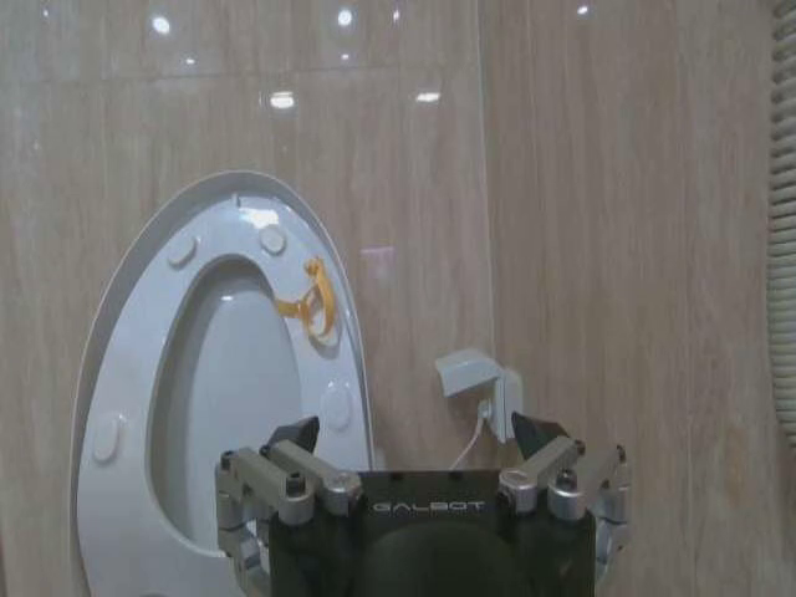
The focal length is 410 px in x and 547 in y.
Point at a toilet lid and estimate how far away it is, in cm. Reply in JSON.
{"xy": [197, 367], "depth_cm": 57.2}
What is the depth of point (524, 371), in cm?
73.3
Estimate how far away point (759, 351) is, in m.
0.300
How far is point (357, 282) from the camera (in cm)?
86.3
